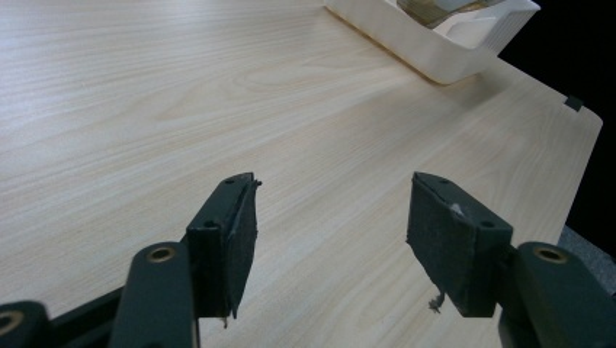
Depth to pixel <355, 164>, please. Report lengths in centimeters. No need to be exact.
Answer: 24 centimeters
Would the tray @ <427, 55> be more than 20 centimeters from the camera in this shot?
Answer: yes
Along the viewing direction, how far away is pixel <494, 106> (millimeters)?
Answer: 369 millimeters
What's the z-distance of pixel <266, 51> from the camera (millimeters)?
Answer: 313 millimeters
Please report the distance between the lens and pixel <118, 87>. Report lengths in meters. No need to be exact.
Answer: 0.22 meters
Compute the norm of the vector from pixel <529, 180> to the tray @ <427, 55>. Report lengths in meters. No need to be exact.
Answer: 0.17 meters
